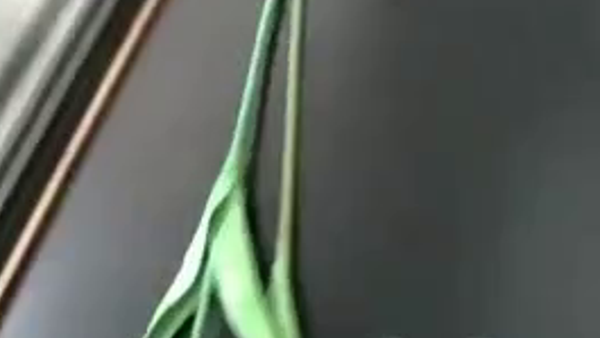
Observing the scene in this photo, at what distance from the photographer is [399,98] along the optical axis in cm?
34.0

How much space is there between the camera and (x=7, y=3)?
6.223 feet

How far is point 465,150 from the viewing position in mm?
314

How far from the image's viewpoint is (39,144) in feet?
1.238

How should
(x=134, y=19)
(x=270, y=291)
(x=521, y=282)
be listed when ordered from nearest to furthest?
(x=521, y=282) → (x=270, y=291) → (x=134, y=19)

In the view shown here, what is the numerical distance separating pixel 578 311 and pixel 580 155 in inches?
2.70

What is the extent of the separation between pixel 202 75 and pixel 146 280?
0.113 meters

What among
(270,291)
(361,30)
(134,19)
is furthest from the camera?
(134,19)

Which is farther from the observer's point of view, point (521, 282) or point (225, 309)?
point (225, 309)

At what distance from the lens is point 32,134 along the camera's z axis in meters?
0.382

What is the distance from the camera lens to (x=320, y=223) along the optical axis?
320 millimetres

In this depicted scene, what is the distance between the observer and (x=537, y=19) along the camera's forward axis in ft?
1.112

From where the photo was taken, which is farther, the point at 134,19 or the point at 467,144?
the point at 134,19

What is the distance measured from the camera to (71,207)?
0.370m

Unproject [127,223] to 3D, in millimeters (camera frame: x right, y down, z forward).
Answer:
(-80, 26, 355)

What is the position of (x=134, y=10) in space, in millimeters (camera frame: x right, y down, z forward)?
(-88, -85, 418)

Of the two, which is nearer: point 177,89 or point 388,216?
point 388,216

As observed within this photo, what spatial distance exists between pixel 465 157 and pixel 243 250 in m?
0.102

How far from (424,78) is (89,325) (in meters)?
0.189

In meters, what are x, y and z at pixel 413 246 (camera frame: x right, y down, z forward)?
(0.047, 0.032, 0.299)

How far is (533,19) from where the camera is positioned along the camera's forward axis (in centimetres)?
34.0

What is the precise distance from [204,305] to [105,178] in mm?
100

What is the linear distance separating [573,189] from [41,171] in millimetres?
252
